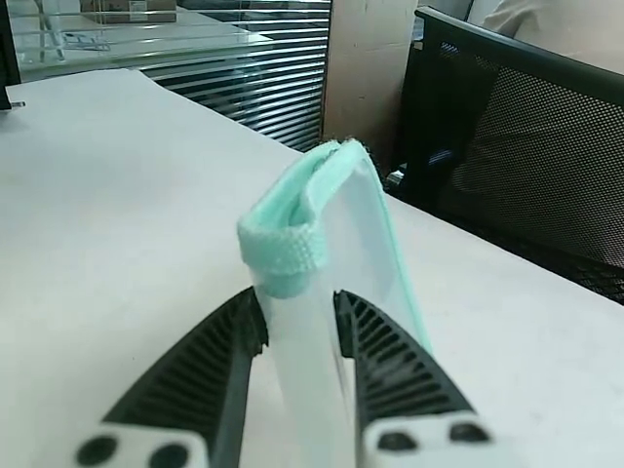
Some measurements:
Operator: Roughly how far is the surface at (422,247) from the surface at (399,374) in the actual scene?
[A] 34cm [B] 21cm
Robot: [A]
Operator: The surface at (179,194) and the surface at (217,441): distance?
[A] 38cm [B] 75cm
Robot: [A]
Operator: How much further away from here is the surface at (298,261) than the surface at (399,374)?
[A] 4cm [B] 7cm [C] 2cm [D] 1cm
Robot: [C]
Operator: How do the surface at (363,117) and the surface at (217,441) compare, which is closer to the camera?
[A] the surface at (363,117) [B] the surface at (217,441)
Robot: [B]
